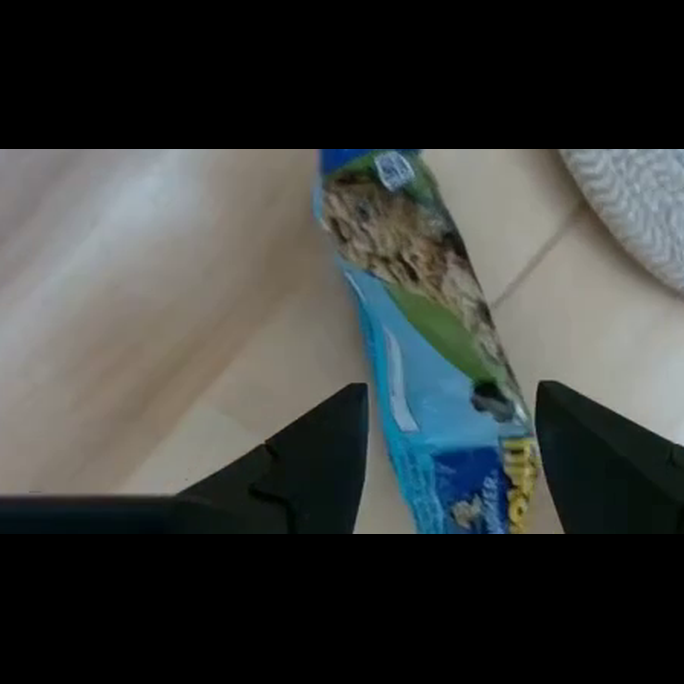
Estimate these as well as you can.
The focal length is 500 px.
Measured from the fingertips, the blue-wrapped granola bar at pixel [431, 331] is 1.9 cm away.
